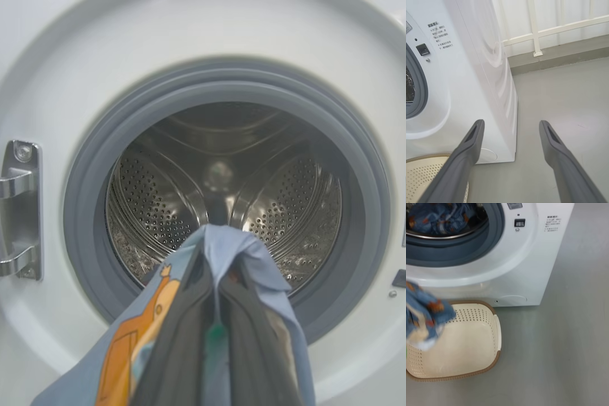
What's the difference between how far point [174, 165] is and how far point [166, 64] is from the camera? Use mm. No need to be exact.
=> About 331 mm.
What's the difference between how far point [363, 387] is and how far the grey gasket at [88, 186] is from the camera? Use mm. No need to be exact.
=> About 71 mm.
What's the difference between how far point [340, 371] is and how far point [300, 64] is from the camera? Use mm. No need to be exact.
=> About 117 mm.
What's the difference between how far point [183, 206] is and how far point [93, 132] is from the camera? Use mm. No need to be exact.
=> About 340 mm.
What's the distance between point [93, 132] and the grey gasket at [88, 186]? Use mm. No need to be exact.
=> About 45 mm.
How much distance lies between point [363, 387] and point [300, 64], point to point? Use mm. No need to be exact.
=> About 360 mm.
